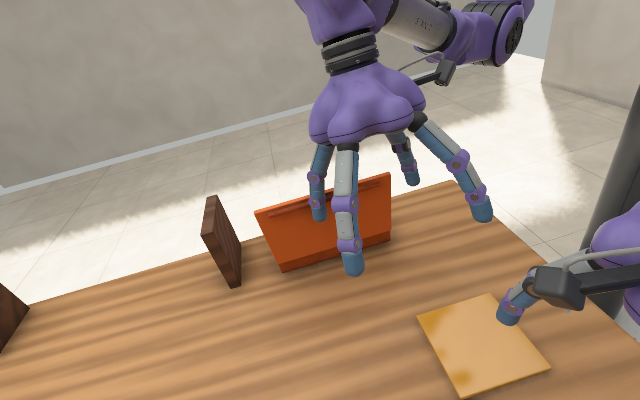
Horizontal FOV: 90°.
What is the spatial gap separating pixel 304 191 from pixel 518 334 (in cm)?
194.7

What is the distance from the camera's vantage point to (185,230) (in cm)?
222.7

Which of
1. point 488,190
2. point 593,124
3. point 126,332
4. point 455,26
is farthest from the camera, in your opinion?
point 593,124

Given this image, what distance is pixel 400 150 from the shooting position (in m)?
0.459

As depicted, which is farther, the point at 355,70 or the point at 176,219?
the point at 176,219

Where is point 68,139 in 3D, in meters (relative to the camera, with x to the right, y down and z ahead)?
(-2.786, -0.670, 3.538)

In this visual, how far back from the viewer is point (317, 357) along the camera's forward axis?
46.2cm

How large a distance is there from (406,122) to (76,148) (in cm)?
437.0

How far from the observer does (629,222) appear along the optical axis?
8.47 inches

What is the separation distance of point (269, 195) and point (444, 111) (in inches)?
70.58

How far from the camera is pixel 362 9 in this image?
12.15 inches

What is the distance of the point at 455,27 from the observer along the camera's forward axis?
45.5 centimetres

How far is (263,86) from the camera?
12.001ft

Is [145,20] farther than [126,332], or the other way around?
[145,20]

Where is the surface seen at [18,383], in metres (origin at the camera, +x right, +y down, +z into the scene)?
(-0.501, 0.305, 0.531)

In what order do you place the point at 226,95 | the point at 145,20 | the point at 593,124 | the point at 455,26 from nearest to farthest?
1. the point at 455,26
2. the point at 593,124
3. the point at 145,20
4. the point at 226,95

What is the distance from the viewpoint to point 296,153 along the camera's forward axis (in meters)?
2.852

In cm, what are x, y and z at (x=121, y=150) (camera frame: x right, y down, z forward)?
(-231.0, -57.6, 371.6)

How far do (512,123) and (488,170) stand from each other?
2.360 ft

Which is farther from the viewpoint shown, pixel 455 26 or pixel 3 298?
pixel 3 298

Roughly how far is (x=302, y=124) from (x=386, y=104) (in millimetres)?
3164

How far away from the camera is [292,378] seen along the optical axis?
0.445m

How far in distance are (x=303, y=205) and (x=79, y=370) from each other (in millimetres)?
463
